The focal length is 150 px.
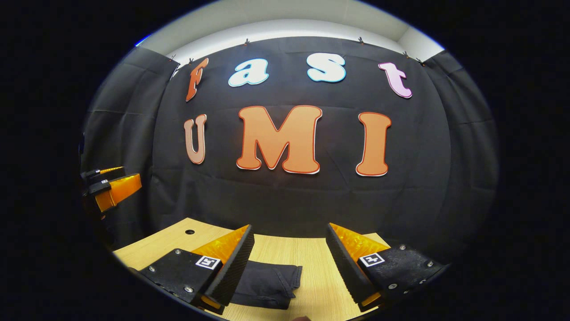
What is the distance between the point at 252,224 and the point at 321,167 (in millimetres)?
471

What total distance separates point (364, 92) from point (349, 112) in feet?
0.569

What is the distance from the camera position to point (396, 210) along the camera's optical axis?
54.2cm

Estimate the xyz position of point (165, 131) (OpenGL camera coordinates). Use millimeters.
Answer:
(-822, 250, -698)

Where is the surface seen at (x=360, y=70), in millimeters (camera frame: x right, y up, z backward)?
(399, 563, -527)

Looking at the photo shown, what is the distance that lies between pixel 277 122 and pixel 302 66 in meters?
0.385

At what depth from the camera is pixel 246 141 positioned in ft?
2.034

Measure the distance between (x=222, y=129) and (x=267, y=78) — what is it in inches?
14.68

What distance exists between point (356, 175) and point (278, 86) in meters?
0.592

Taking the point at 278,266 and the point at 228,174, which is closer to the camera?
the point at 278,266

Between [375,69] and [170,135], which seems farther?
[170,135]

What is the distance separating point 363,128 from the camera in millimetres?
537

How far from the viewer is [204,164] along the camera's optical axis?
2.259 ft

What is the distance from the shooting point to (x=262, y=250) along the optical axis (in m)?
0.533

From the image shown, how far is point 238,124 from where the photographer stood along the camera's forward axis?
63.4cm

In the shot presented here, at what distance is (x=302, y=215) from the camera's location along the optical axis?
2.035 feet

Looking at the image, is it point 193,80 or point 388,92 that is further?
point 193,80

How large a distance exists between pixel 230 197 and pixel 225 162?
0.195 meters

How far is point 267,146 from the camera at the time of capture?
1.981ft

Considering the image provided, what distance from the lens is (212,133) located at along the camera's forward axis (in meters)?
0.665

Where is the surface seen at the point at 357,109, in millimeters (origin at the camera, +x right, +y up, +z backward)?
(322, 275, -542)
